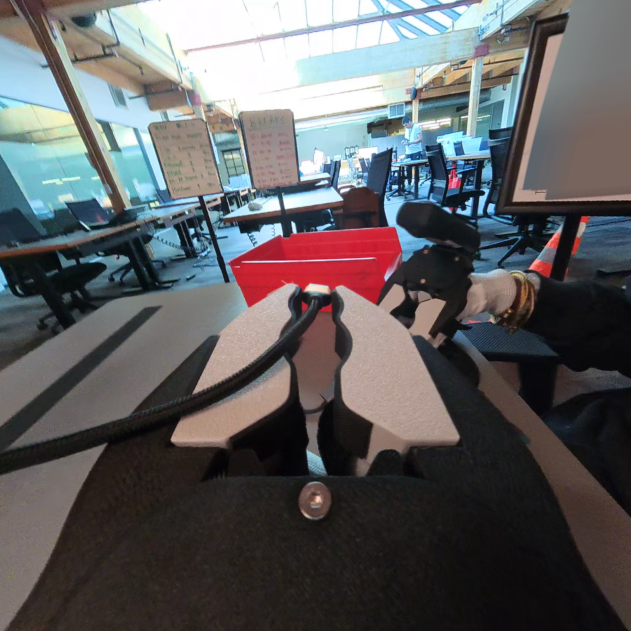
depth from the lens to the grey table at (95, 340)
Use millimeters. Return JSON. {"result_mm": 536}
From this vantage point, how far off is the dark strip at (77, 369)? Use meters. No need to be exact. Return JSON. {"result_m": 0.45}
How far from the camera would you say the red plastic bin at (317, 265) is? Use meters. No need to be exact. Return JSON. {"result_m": 0.45}
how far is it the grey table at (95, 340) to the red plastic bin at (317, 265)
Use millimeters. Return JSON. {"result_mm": 452}
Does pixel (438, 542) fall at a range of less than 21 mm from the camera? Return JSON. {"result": false}
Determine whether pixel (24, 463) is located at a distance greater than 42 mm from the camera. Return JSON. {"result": true}
